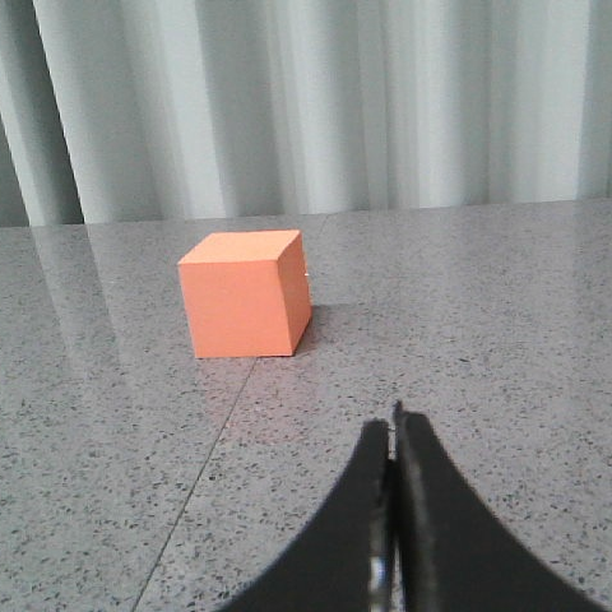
To grasp the orange cube, the jaws have to slide left.
In the gripper's forward direction, the gap from the tips to the orange cube measures 24.6 centimetres.
